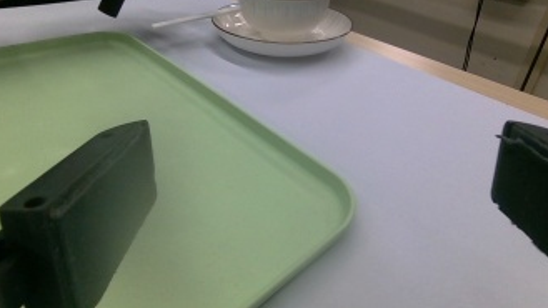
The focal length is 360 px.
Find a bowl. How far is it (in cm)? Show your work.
Location: (285, 14)
Endpoints: (240, 7), (327, 7)
Size in the image = 327 - 240 = 87 px
Actual size ~ 10.1 cm
Depth = focal length * actual size / size in the image = 360 * 10.1 / 87 = 41.8 cm
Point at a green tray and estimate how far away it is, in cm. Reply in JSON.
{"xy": [250, 213], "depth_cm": 21.9}
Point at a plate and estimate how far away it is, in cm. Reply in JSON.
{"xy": [313, 42], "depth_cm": 40.3}
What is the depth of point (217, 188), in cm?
23.5
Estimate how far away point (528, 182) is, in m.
0.080
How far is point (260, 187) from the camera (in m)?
0.239
